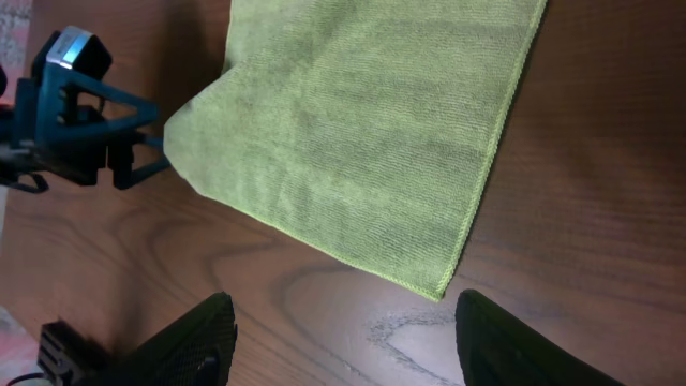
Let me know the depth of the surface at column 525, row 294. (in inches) 7.3 inches, roughly.
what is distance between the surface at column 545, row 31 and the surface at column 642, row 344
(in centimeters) I get 16.3 centimeters.
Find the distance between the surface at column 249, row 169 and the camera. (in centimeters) It's about 31.3 centimeters away.
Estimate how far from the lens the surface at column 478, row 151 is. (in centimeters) I'd say 20.4 centimeters.
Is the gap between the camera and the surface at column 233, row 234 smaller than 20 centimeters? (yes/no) No
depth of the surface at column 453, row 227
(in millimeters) 209 millimeters, roughly.
